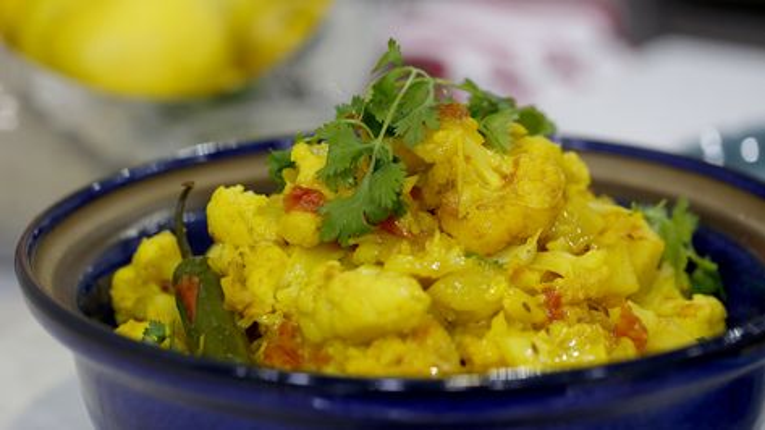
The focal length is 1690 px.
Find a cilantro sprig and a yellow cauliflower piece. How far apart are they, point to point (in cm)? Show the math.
Cilantro sprig: at (385, 126), depth ≈ 52.6 cm
Yellow cauliflower piece: at (359, 304), depth ≈ 48.5 cm
Gap in the image plane ≈ 5.4 cm
Depth gap = 52.6 − 48.5 = 4.1 cm
Straight-line distance = √(gap in the image plane² + depth gap²) = √(5.4² + 4.1²) = 6.8 cm
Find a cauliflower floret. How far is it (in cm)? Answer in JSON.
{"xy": [492, 186], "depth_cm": 53.2}
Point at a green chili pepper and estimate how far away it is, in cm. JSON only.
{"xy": [204, 301], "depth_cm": 53.8}
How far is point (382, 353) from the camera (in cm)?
48.5
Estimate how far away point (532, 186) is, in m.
0.528
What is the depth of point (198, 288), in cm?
54.3
